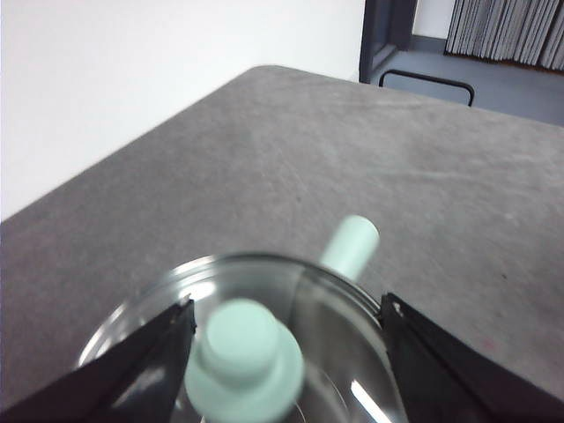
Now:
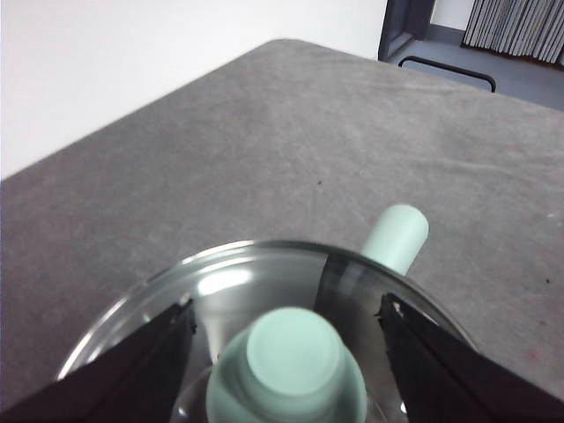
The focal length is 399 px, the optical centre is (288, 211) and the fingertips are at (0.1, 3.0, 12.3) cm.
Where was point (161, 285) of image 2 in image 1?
[155, 293]
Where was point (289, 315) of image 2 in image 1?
[239, 306]
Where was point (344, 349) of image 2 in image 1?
[283, 330]
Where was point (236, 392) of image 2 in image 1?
[206, 368]
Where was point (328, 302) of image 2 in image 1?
[293, 304]
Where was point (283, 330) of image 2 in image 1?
[234, 317]
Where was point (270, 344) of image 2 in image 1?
[224, 328]
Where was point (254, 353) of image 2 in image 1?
[212, 335]
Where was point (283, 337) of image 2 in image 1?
[233, 322]
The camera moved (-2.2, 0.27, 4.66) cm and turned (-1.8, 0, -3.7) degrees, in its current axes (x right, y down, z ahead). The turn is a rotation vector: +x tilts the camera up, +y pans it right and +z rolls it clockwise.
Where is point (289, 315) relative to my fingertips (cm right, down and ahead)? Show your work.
Same point in image 1: (239, 306)
Lens distortion: small
Corrected for the turn = (239, 306) rotated by (1.8, 0, 3.7) degrees = (234, 290)
Parallax in x = 234 − 289 = -55 px
Pixels from centre = 234 − 288 = -54 px
Depth = (focal length × move right − pixels from centre × move ahead) ÷ parallax = (399 × (-2.2) − (-54) × 4.66) ÷ (-55) = (-877.8 − (-251.64)) ÷ (-55) = -626.16 ÷ (-55) = 11.4 cm
Right of the camera = (x − centre x) × depth ÷ focal length = (289 − 288) × 11.4 ÷ 399 = 0.0 cm
Down from the camera = (y − centre y) × depth ÷ focal length = (315 − 211) × 11.4 ÷ 399 = 3.0 cm
From the fingertips = (right, down, depth) − fingertips = (0.0, 3.0, 11.4) − (0.1, 3.0, 12.3) = (-0.1, 0.0, -0.9) cm
Between the fingers? yes
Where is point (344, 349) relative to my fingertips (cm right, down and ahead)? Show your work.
Same point in image 1: (283, 330)
Lens distortion: small
Corrected for the turn = (283, 330) rotated by (1.8, 0, 3.7) degrees = (276, 316)
Parallax in x = 276 − 344 = -68 px
Pixels from centre = 276 − 288 = -12 px
Depth = (focal length × move right − pixels from centre × move ahead) ÷ parallax = (399 × (-2.2) − (-12) × 4.66) ÷ (-68) = (-877.8 − (-55.92)) ÷ (-68) = -821.88 ÷ (-68) = 12.1 cm
Right of the camera = (x − centre x) × depth ÷ focal length = (344 − 288) × 12.1 ÷ 399 = 1.7 cm
Down from the camera = (y − centre y) × depth ÷ focal length = (349 − 211) × 12.1 ÷ 399 = 4.2 cm
From the fingertips = (right, down, depth) − fingertips = (1.7, 4.2, 12.1) − (0.1, 3.0, 12.3) = (1.6, 1.2, -0.2) cm
Between the fingers? maybe
